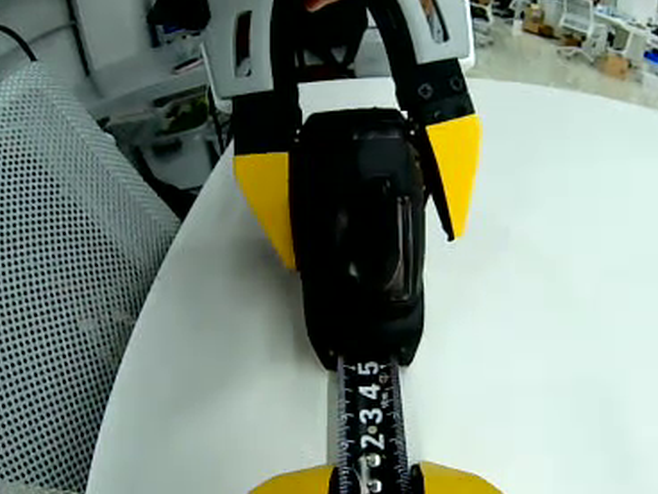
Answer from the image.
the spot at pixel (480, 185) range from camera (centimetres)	24.4
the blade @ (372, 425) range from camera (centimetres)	12.2
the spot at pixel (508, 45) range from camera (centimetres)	295.1
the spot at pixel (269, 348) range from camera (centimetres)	16.7
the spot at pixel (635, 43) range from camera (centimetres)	236.7
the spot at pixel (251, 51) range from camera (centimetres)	12.5
